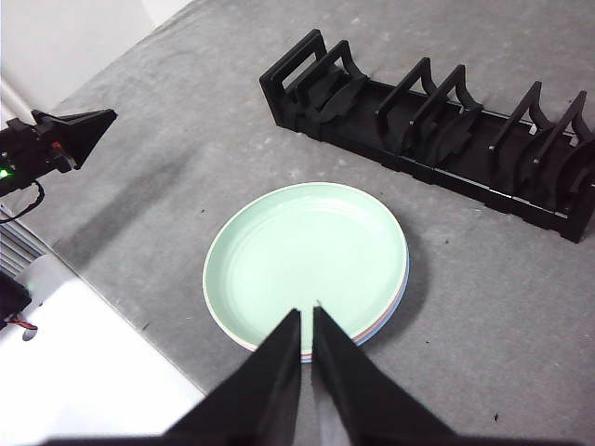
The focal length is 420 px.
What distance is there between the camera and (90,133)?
514 millimetres

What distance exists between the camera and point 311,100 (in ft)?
1.82

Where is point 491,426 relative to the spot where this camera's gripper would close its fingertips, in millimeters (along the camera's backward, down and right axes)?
(-198, 126, 141)

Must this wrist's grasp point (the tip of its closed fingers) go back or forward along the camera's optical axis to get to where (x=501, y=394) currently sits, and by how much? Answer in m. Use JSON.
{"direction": "forward", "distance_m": 0.209}

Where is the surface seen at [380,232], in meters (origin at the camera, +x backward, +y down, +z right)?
(-0.435, 0.011, 0.079)

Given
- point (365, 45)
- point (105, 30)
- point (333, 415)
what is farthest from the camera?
point (105, 30)

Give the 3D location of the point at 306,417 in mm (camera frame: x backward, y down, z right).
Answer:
(-358, 167, 1)

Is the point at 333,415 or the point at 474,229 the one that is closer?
the point at 333,415

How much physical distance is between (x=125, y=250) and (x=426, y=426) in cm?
52.6

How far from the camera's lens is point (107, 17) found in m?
1.42

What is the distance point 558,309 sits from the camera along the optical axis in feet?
1.18

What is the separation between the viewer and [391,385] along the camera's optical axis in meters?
0.08

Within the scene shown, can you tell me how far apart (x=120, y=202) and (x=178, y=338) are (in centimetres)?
25.0

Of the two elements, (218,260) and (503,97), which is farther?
(503,97)

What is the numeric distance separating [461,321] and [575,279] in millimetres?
106

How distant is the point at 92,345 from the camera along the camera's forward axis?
1.503 feet

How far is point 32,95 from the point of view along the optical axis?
1364mm

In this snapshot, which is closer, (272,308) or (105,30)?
(272,308)

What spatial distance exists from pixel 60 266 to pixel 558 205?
57.5 centimetres

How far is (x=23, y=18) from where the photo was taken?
1243 millimetres

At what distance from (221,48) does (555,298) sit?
676 mm

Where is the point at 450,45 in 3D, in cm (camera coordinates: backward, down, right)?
(-61.0, -25.6, 21.0)

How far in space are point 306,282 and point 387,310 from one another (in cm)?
9.7

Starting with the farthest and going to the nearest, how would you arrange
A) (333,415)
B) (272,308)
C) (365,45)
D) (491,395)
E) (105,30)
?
(105,30) → (365,45) → (272,308) → (491,395) → (333,415)

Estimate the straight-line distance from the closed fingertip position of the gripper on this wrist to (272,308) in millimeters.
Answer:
303

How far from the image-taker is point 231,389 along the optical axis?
0.260 feet

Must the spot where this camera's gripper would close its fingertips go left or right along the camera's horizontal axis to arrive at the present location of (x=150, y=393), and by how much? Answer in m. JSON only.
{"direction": "left", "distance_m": 0.151}
